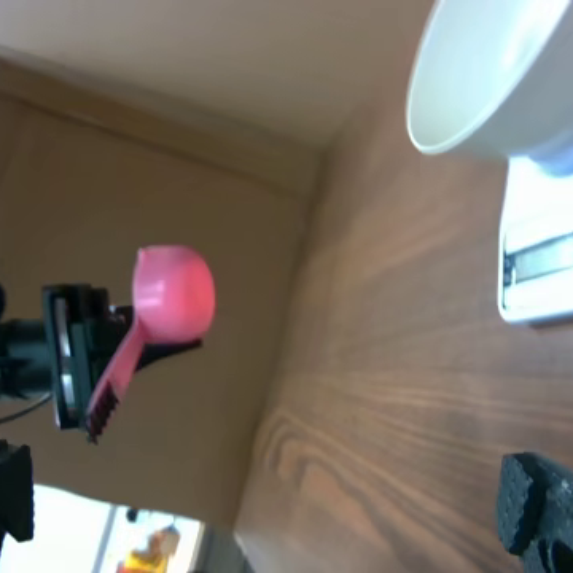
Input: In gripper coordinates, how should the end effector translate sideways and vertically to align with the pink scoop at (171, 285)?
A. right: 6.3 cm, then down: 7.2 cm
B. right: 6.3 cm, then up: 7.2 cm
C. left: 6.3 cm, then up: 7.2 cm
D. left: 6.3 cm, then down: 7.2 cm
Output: D
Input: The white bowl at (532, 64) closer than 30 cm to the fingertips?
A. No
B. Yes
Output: B
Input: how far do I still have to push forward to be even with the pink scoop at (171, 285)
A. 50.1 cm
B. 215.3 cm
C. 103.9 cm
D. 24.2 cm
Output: D
